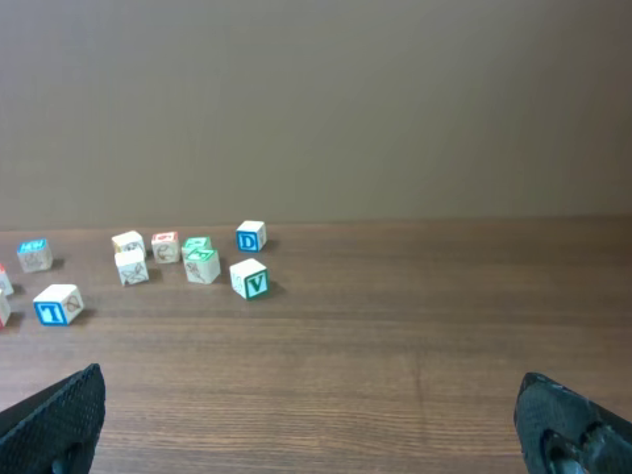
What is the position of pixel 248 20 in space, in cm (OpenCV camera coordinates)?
(-8.2, -26.4, 51.6)

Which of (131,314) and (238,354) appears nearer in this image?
(238,354)

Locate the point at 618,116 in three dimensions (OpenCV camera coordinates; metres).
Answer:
(0.392, -0.156, 0.553)

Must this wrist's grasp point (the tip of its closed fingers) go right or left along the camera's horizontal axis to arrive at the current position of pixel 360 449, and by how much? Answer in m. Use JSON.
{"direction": "right", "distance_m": 0.031}

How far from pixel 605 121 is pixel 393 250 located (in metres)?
0.328

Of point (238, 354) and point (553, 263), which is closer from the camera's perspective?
point (238, 354)

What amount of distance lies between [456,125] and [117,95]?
1.477 feet

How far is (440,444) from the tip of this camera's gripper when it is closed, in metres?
0.234

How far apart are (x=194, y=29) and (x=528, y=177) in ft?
1.583

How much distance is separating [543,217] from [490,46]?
248 mm

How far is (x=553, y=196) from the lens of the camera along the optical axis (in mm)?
603

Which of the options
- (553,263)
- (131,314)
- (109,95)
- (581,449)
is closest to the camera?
(581,449)

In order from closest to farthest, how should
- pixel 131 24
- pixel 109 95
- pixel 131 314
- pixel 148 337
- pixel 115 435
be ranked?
pixel 115 435 < pixel 148 337 < pixel 131 314 < pixel 131 24 < pixel 109 95

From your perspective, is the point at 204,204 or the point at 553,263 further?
the point at 204,204

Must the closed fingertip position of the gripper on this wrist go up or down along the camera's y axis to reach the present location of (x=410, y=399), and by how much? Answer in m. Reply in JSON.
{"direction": "down", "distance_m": 0.088}

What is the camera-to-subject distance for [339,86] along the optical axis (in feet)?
1.798

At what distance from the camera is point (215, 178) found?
609 mm

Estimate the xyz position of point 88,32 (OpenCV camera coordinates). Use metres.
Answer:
(-0.284, -0.256, 0.526)

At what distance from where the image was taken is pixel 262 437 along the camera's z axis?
0.973ft

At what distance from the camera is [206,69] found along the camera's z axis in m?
0.543

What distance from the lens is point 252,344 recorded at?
1.268 ft

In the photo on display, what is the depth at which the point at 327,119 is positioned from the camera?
1.861 feet

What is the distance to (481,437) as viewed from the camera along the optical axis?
290 millimetres

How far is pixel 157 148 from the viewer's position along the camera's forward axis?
0.591 meters

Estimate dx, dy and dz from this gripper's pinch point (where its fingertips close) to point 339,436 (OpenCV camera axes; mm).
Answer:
(17, 104, 201)

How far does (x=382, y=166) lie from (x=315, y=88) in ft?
0.455

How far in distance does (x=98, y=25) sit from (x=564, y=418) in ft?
2.032
